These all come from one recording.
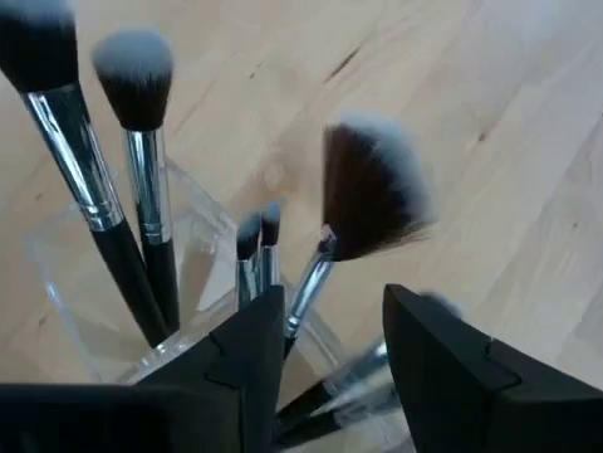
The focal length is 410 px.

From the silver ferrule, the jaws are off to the right as seen in the photo.
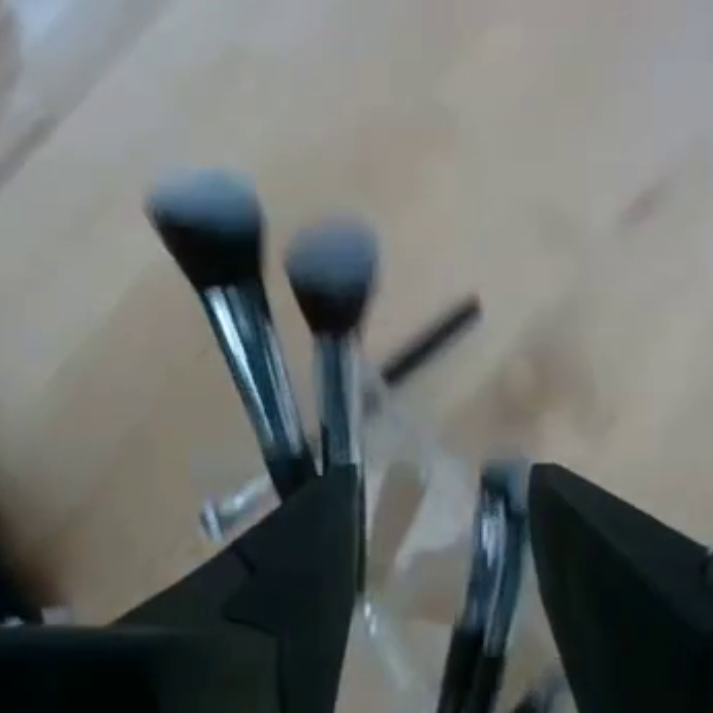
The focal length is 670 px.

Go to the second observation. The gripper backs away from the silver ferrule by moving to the right.
